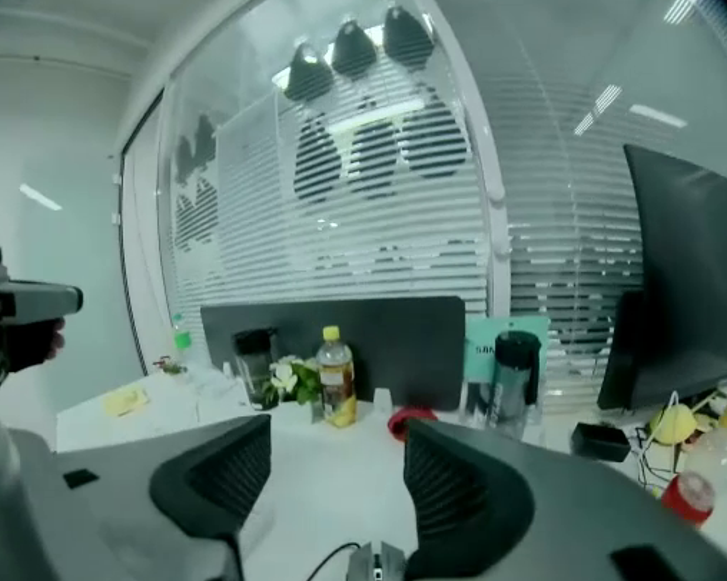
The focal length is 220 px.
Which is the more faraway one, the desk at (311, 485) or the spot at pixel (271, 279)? I'd go with the spot at pixel (271, 279).
